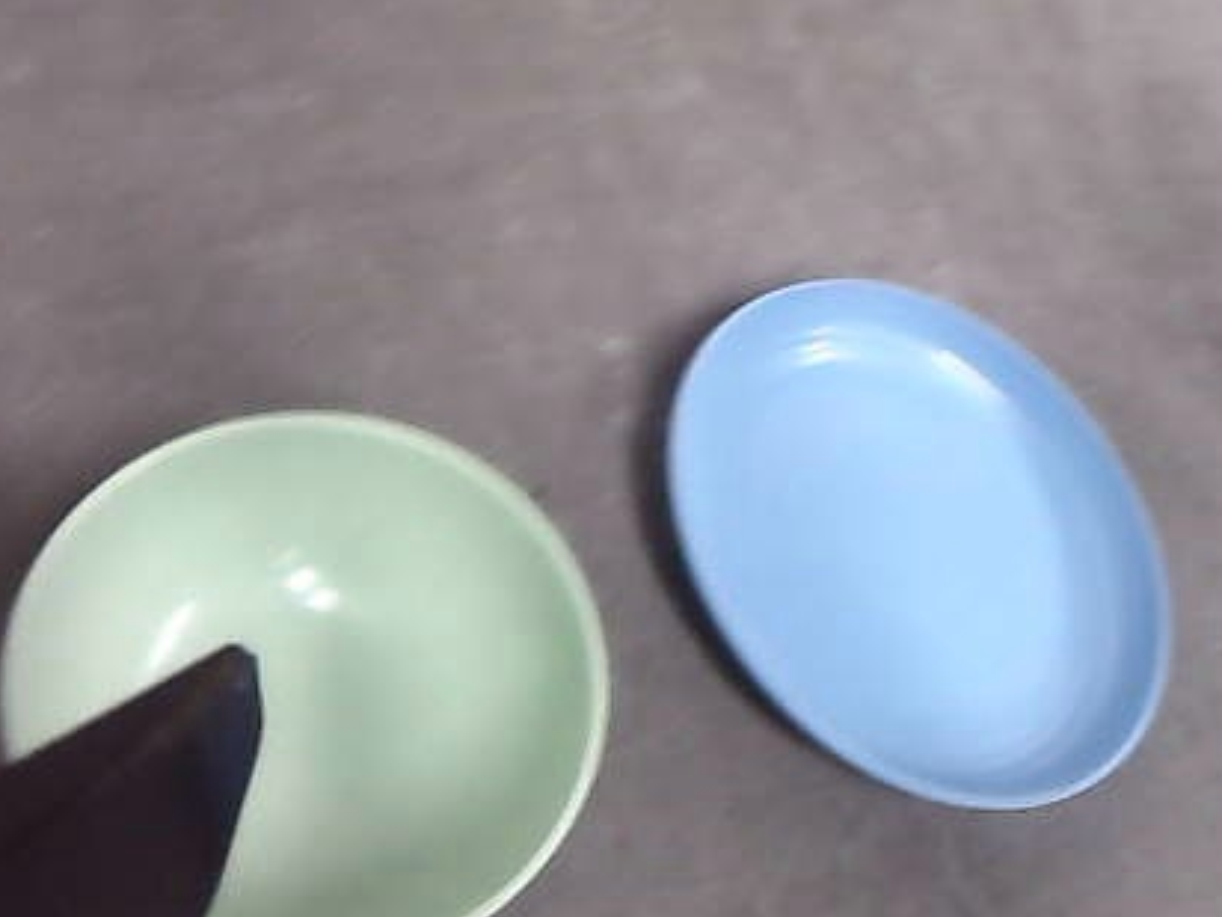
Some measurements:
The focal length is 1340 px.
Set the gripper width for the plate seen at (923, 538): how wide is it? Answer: Around 19.9 cm.
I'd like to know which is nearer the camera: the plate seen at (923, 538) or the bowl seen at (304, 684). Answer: The bowl.
